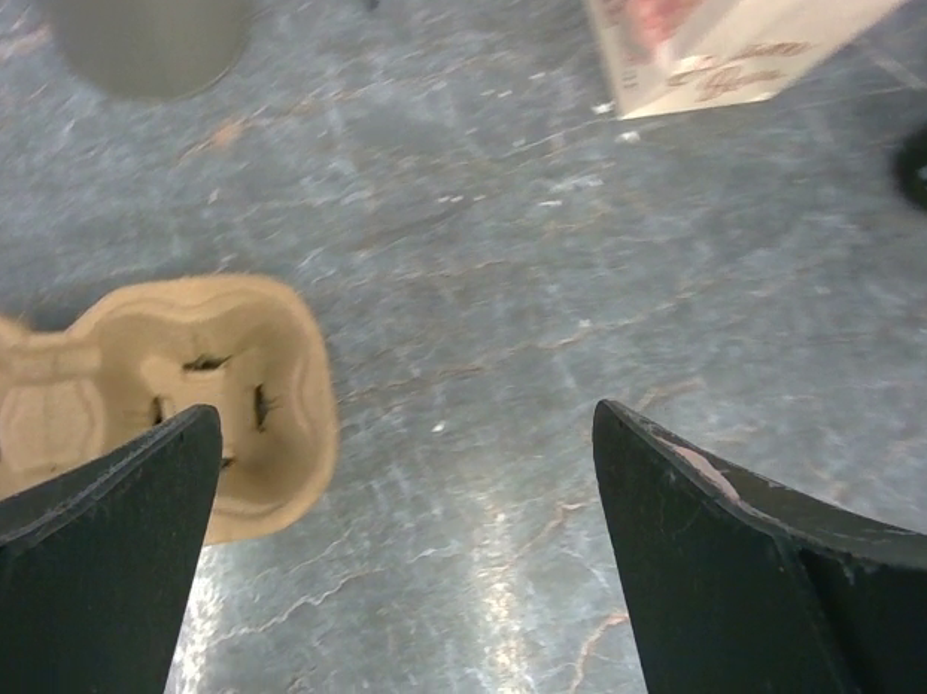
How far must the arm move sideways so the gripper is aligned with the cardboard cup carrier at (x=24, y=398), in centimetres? Left: 14.3 centimetres.
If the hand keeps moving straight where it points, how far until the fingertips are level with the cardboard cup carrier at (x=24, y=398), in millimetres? 55 millimetres.
